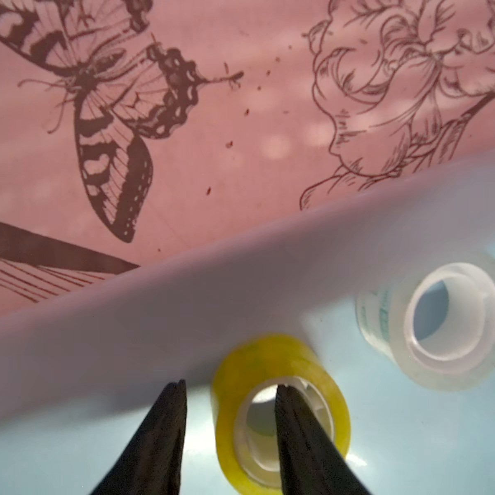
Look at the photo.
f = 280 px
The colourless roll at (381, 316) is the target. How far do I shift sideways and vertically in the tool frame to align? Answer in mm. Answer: Right: 49 mm, up: 26 mm.
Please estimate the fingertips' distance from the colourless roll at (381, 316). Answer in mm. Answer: Approx. 57 mm.
